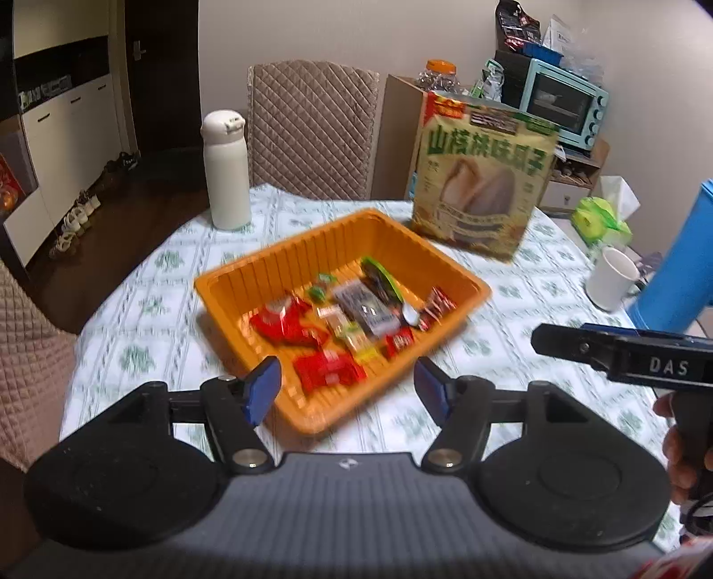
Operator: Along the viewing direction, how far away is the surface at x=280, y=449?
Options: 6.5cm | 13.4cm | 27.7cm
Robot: 27.7cm
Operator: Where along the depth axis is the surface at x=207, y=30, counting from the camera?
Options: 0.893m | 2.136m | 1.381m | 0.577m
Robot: 0.893m
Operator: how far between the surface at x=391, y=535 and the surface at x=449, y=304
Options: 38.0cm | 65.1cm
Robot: 38.0cm
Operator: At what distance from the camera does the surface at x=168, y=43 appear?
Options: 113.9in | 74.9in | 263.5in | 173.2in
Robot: 74.9in
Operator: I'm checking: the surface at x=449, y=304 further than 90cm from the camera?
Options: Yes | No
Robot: No
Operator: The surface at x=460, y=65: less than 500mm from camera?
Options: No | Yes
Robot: No
